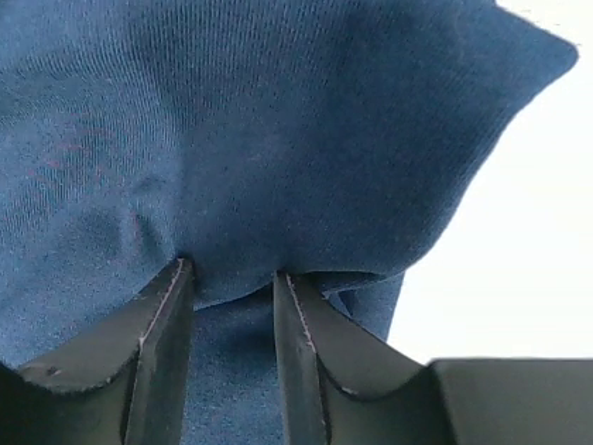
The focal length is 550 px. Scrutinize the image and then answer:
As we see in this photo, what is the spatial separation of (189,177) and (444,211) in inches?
2.61

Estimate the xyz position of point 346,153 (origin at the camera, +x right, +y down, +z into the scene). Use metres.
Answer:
(0.012, -0.017, 0.140)

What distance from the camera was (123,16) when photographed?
12.6cm

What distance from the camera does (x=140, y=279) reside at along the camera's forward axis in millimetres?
159

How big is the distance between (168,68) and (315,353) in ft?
0.267

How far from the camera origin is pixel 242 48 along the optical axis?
128 millimetres

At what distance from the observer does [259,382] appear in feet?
0.546

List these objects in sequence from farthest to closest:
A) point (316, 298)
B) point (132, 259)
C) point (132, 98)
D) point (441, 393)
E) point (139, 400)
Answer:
1. point (132, 259)
2. point (132, 98)
3. point (316, 298)
4. point (139, 400)
5. point (441, 393)

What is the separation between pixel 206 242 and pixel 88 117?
0.153ft

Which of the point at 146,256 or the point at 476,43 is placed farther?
the point at 146,256

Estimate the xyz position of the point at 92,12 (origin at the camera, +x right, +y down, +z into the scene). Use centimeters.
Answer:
(-4.9, -5.1, 12.8)

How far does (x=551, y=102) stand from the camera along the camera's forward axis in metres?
0.137

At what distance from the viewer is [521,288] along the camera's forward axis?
0.512 feet

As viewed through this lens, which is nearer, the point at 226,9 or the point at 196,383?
the point at 226,9

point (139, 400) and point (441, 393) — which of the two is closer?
point (441, 393)

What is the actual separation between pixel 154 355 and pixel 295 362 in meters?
0.025

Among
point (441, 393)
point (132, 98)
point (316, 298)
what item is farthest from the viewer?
point (132, 98)

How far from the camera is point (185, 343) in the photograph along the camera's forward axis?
0.125m

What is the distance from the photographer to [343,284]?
0.492 feet

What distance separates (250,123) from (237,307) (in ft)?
0.178

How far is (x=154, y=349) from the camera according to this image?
0.281ft

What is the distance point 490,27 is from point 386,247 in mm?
57

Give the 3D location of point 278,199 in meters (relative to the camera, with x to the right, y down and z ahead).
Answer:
(-0.005, -0.006, 0.147)
